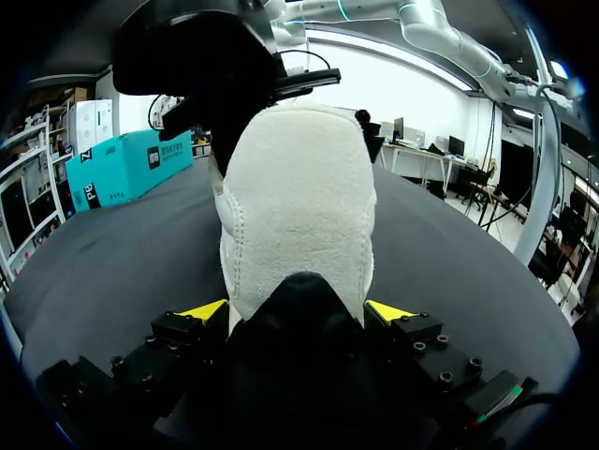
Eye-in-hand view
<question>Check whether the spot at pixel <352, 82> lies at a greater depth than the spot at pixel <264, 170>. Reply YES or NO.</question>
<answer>YES</answer>
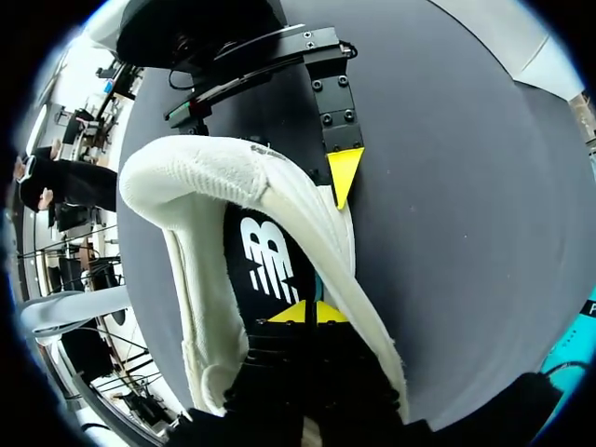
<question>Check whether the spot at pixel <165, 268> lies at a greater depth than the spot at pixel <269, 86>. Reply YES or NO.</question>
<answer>YES</answer>
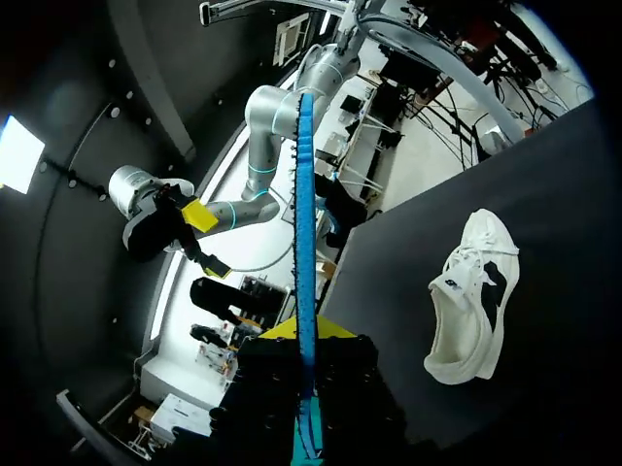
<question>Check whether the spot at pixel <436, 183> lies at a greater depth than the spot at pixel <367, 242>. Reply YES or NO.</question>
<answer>YES</answer>
